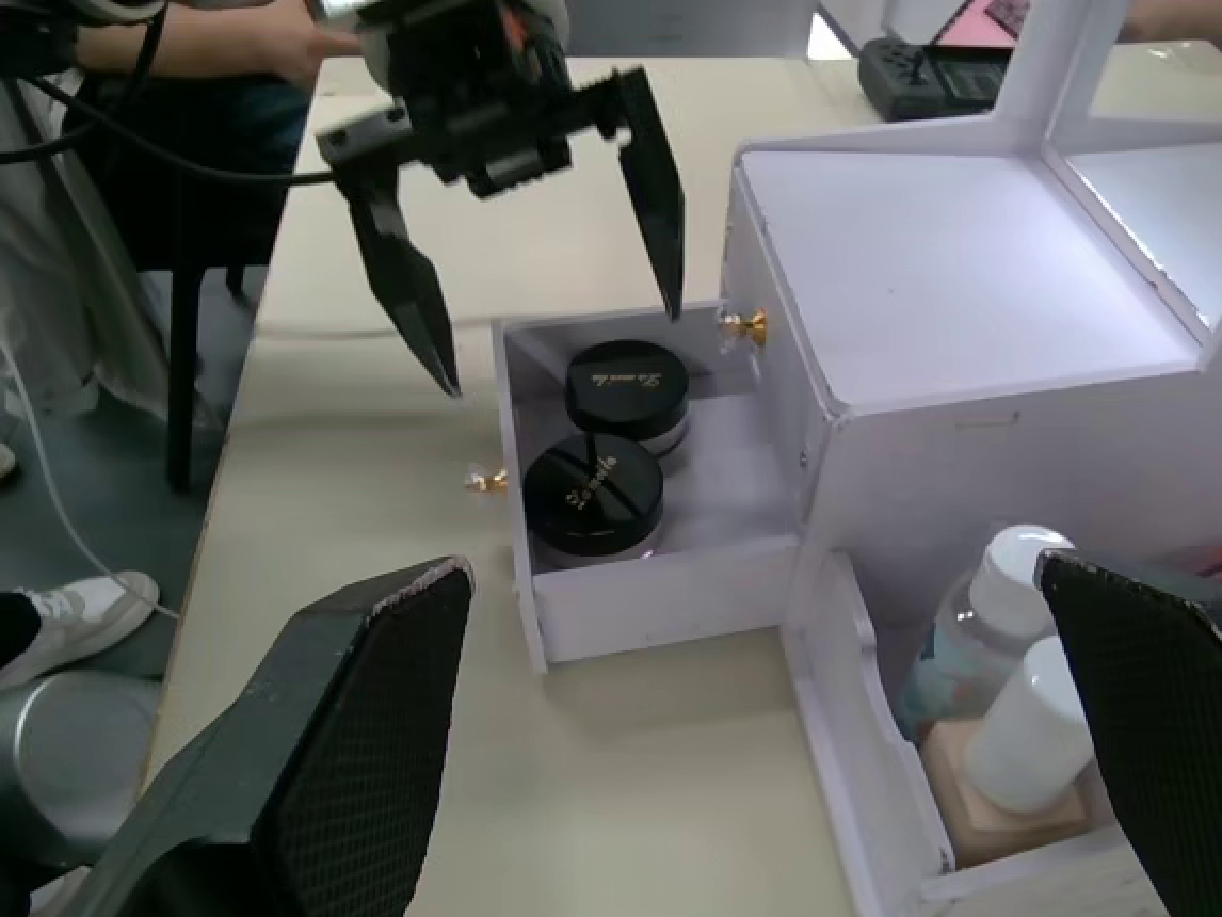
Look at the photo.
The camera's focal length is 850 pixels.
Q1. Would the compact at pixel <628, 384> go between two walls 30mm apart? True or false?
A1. false

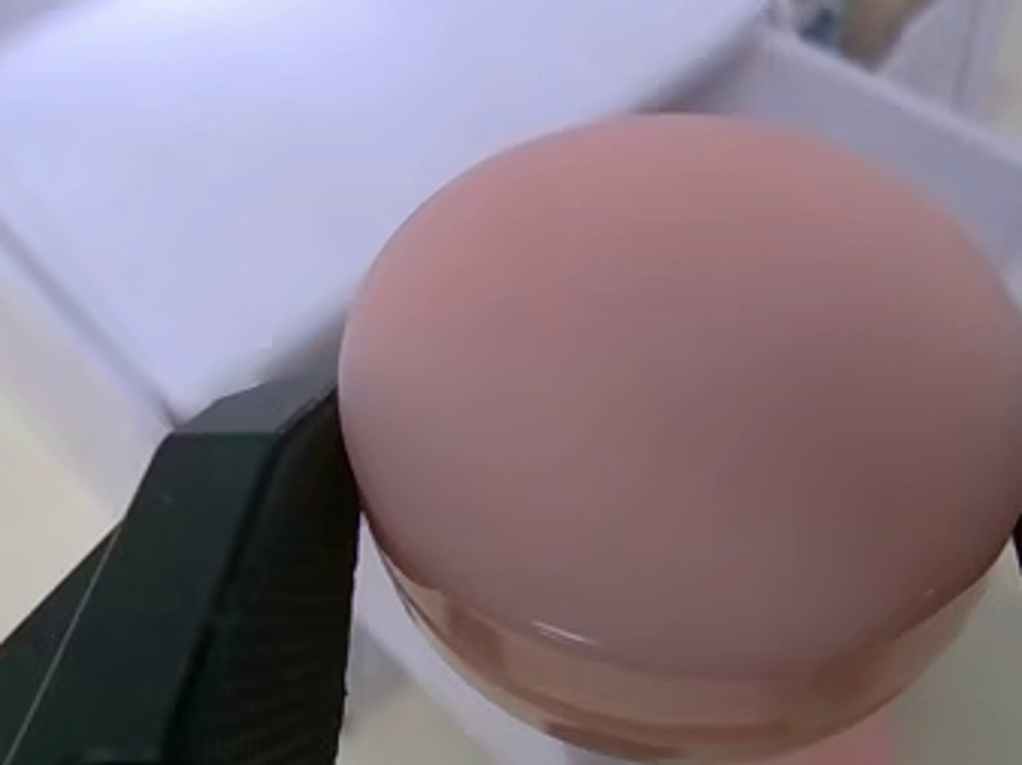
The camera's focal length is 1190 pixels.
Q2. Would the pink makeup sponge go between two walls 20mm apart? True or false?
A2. false

